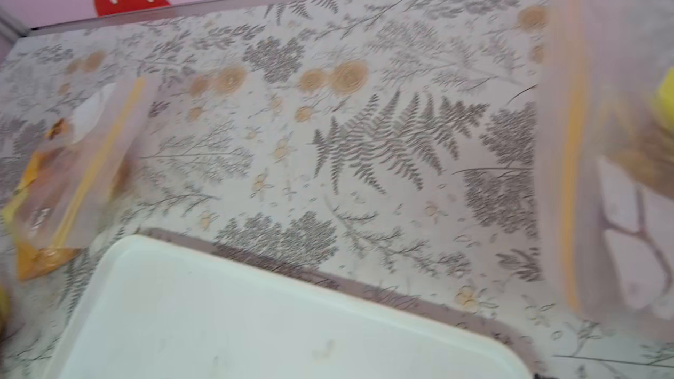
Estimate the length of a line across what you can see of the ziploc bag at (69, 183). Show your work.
Actual size ≈ 21.7 cm
Opposite edges: (19, 276), (127, 79)
Apparent size = sqrt((127 - 19)^2 + (276 - 79)^2) = 225 px
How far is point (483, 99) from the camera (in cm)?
30.7
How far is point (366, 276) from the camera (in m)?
0.28
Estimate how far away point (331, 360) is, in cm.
25.5
